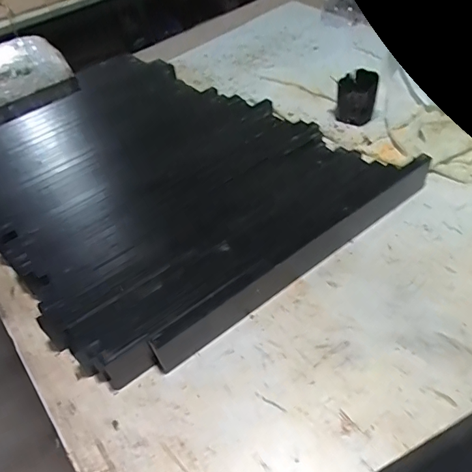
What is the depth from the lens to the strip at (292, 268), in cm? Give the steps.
Opposite edges: (156, 360), (428, 158)
Real size parallel to the image plane: about 37.0 cm
Size in pixels = sqrt((428 - 156)^2 + (360 - 158)^2) = 339 px
Focal length: about 420 px
Depth = focal length * real size / size in pixels = 420 * 37.0 / 339 = 45.8 cm
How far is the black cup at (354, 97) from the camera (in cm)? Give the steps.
Opposite edges: (358, 68), (358, 126)
Real size parallel to the image plane: about 8.5 cm
Size in pixels = 126 - 68 = 58 px
Depth = focal length * real size / size in pixels = 420 * 8.5 / 58 = 61.6 cm
